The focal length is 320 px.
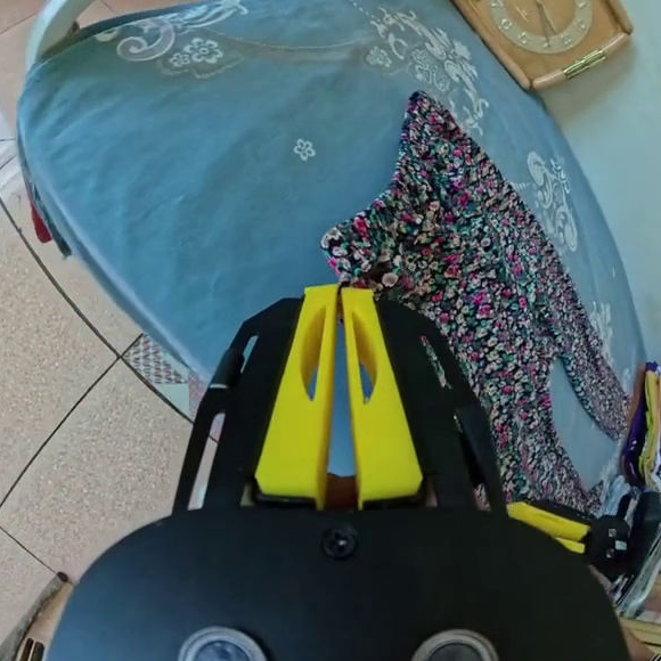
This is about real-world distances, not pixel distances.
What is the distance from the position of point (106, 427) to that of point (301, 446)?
2.488 ft

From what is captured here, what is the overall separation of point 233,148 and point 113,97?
4.73 inches

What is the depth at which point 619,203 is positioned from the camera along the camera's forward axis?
25.79 inches

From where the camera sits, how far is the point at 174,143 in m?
0.215

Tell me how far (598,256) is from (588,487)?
595mm

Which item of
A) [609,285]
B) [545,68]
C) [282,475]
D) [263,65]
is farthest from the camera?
[609,285]

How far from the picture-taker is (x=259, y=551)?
0.049 meters

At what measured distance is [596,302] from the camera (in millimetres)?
614

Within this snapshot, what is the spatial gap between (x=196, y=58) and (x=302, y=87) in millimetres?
114

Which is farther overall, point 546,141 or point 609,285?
point 609,285

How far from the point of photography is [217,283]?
0.772 feet

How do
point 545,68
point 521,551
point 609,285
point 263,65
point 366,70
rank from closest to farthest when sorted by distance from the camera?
point 521,551
point 263,65
point 366,70
point 545,68
point 609,285

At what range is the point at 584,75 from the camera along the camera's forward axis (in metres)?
0.469

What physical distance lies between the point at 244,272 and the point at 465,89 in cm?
50.7

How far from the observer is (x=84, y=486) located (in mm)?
565

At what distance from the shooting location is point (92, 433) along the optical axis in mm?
589

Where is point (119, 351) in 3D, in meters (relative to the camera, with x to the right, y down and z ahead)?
(-0.477, 0.056, 0.633)

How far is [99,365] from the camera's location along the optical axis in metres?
0.611

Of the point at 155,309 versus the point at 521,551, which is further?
the point at 155,309

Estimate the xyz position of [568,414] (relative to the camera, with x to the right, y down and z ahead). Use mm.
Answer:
(464, 175, 513)

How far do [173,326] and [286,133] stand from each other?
0.660ft

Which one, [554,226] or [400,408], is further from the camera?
[554,226]

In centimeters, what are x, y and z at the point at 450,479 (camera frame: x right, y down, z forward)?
(2.6, 3.3, 6.4)
